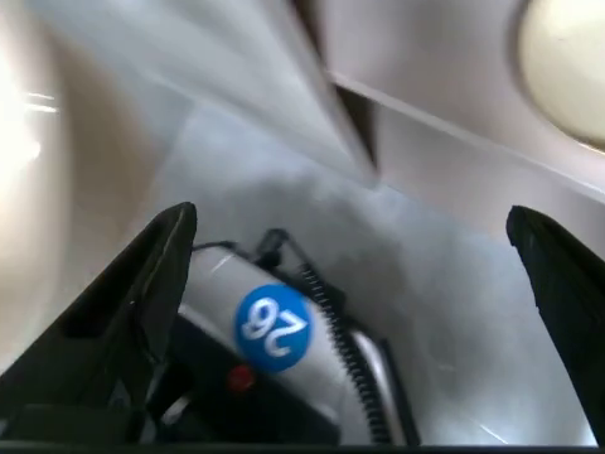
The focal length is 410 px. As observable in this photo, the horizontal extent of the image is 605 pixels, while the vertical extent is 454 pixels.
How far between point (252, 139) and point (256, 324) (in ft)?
1.265

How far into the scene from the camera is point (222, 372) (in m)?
0.498

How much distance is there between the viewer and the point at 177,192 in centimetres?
80.3

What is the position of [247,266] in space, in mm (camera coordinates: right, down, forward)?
(-67, 49, 509)

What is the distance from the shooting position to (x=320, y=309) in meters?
0.479

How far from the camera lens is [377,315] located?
669 mm

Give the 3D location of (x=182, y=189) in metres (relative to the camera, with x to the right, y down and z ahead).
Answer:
(-0.229, -0.071, 0.799)

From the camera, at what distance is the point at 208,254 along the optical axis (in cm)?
52.5

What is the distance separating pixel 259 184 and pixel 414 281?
0.318m

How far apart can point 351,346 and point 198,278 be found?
0.206 metres

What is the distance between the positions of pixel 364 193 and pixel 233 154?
0.257 m

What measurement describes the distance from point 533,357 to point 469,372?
9.5 cm

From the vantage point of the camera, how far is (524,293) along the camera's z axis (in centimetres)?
59.2

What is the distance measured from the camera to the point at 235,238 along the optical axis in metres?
0.758

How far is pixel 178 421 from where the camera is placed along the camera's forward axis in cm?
51.9

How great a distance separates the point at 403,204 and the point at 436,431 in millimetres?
362

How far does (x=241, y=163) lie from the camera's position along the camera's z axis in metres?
0.759

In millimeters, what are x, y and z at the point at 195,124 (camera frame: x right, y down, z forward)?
(-203, -196, 796)

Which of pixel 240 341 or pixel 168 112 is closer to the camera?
pixel 240 341

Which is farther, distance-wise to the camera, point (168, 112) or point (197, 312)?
point (168, 112)

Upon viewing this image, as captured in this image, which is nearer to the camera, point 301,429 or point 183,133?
point 301,429
